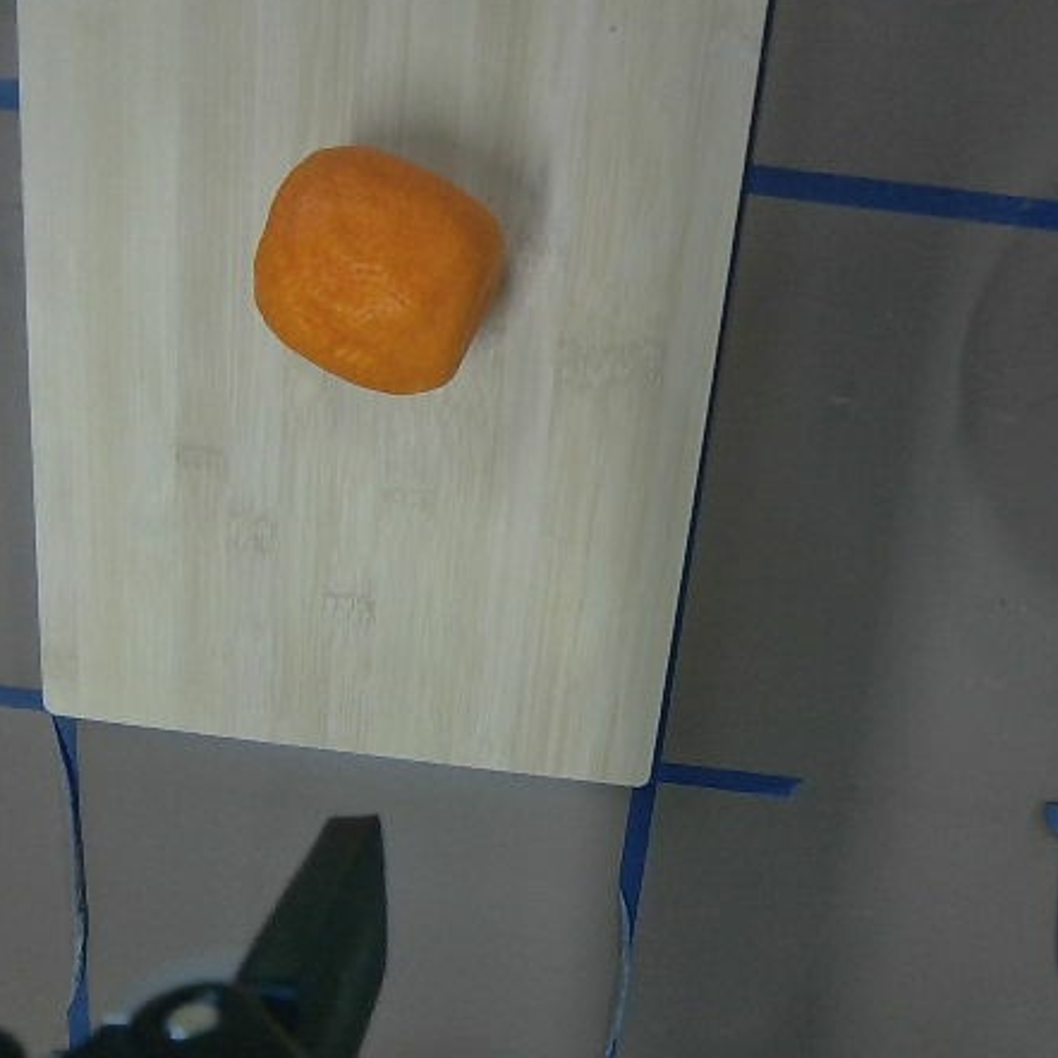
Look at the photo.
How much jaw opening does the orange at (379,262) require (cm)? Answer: 6.8 centimetres.
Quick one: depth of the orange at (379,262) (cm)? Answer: 31.7 centimetres.
